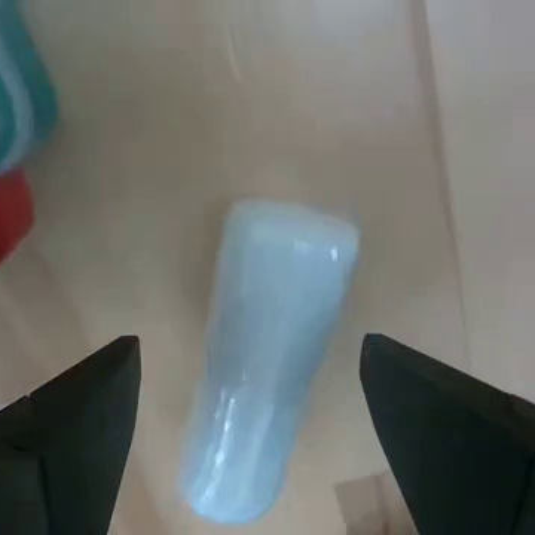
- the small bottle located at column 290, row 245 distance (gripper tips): 2.6 centimetres
